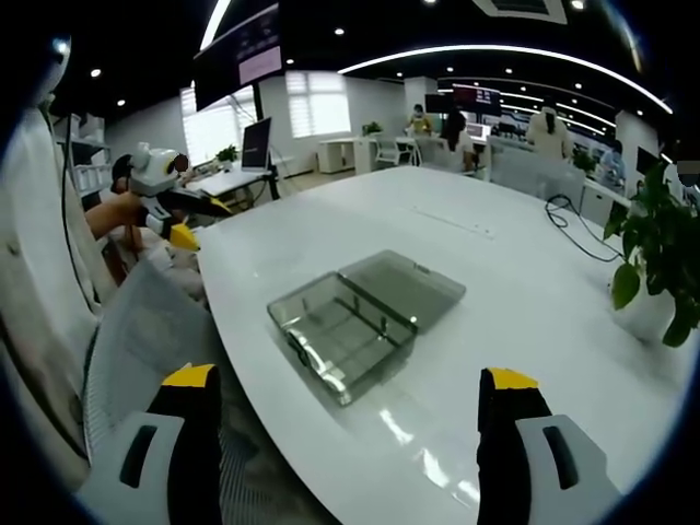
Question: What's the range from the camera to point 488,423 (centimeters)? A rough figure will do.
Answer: Roughly 6 cm.

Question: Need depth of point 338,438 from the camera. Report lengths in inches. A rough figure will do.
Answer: Around 7 in.

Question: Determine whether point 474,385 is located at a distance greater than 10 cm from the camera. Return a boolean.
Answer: true

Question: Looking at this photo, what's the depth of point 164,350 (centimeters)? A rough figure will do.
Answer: That's 21 cm.

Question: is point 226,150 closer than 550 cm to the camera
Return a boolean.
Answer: true

